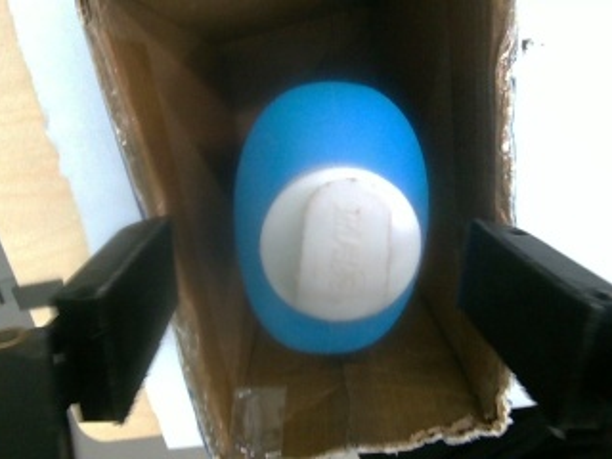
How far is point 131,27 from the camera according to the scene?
4.47 inches

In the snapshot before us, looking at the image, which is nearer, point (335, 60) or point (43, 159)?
point (335, 60)

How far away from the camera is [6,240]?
0.309 m

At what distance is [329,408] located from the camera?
15.5cm

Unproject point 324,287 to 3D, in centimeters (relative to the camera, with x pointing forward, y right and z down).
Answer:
(8.3, 0.3, 1.2)

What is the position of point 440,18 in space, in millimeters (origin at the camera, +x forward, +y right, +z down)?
(135, 43, -67)

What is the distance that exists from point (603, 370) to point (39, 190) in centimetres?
33.8

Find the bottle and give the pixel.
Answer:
[331, 152]

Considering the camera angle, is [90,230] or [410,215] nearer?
[410,215]

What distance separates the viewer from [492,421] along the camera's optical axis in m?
0.134

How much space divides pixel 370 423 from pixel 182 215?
9.6 cm

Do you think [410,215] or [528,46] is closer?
[410,215]

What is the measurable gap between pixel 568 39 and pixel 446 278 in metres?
0.185

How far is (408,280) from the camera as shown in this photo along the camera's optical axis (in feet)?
0.283

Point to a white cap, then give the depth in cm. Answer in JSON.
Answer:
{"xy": [341, 251], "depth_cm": 8.0}

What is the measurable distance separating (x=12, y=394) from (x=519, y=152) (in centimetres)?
28.5

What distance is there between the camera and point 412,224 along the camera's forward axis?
8.2cm

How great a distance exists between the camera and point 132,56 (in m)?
0.112

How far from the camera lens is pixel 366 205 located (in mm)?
78
